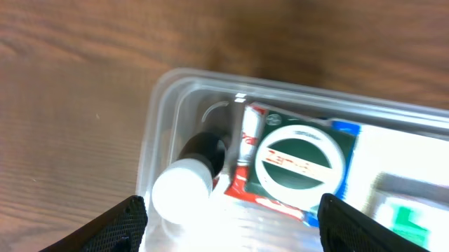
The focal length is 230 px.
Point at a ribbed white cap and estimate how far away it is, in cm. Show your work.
Position in the image: (183, 185)
Endpoints: (159, 214), (207, 167)
Span in pixels = sqrt((207 - 159)^2 + (214 - 167)^2) = 67 px
True span ≈ 3.5 cm
Depth = focal length * true span / span in pixels = 230 * 3.5 / 67 = 12.0 cm
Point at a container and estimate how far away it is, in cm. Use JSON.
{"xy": [242, 227], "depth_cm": 23.8}
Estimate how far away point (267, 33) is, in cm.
21.7
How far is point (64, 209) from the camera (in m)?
0.244
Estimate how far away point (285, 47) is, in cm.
21.7
